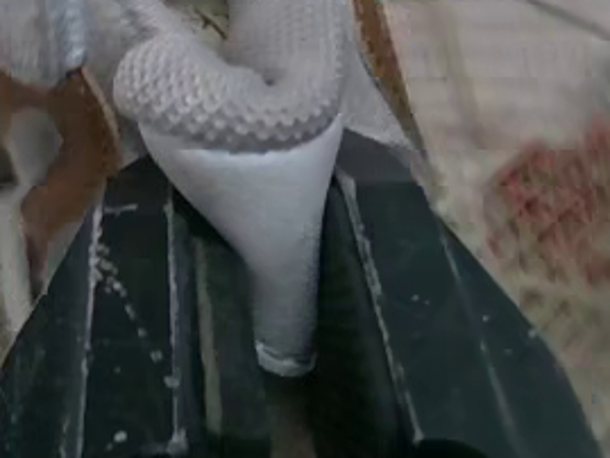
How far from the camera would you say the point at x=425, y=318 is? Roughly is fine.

I'd estimate 0.07 meters.

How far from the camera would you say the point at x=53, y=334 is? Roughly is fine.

I'd estimate 0.06 meters.

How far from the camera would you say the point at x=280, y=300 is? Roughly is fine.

I'd estimate 0.08 meters.

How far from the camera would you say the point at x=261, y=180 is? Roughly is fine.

I'd estimate 0.07 meters.

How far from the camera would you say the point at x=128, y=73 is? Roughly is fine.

I'd estimate 0.07 meters.

